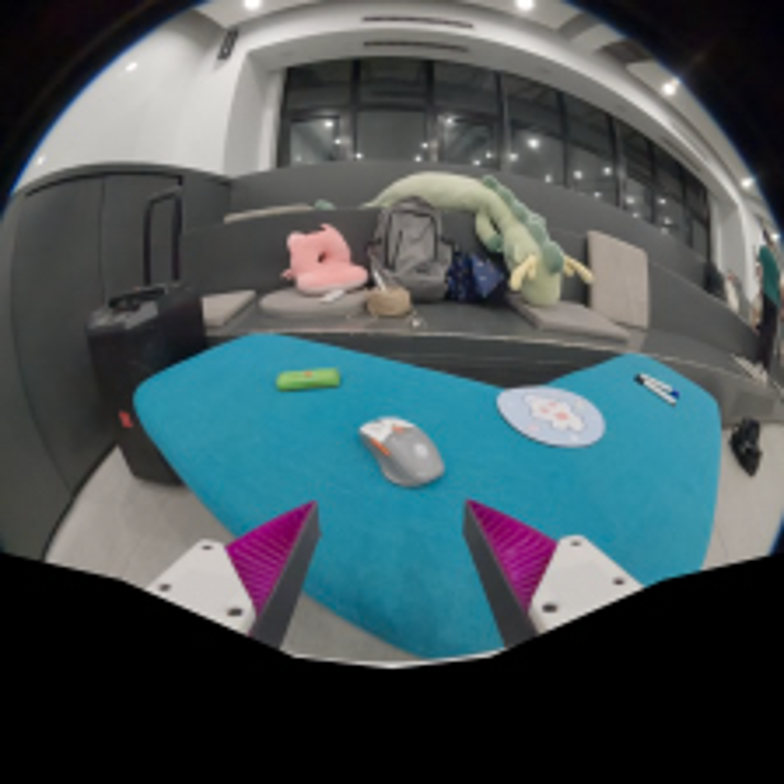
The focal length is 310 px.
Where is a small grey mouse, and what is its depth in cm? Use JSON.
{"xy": [404, 453], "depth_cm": 33.9}
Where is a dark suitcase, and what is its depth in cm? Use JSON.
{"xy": [141, 334], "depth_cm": 52.9}
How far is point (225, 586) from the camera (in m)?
0.072
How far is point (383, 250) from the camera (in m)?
1.107
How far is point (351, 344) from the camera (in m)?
0.850
